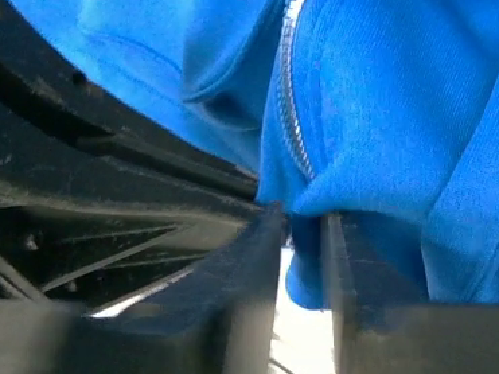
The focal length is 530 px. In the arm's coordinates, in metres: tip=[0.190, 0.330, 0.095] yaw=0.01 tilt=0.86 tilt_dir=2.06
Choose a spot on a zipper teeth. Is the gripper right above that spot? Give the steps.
Zipper teeth: at (288, 101)
Where the gripper would land: (303, 215)
Gap right in the image: about -0.008 m
Gap up in the image: about 0.032 m
Image right, in the arm's axes = (cos(yaw), sin(yaw)) = (cos(0.01), sin(0.01)) = (1.000, 0.010)
Image up, in the arm's axes = (-sin(yaw), cos(yaw)) = (-0.010, 1.000)
Move = gap right * image right + gap up * image up = -0.008 * (1.000, 0.010) + 0.032 * (-0.010, 1.000) = (-0.008, 0.032) m
Target = tip + move = (0.190, 0.330) + (-0.008, 0.032) = (0.182, 0.362) m
Distance to move = sqrt((-0.008)^2 + 0.032^2) = 0.033 m
Lined up (within 0.02 m)? 0.033 >= 0.02, so no
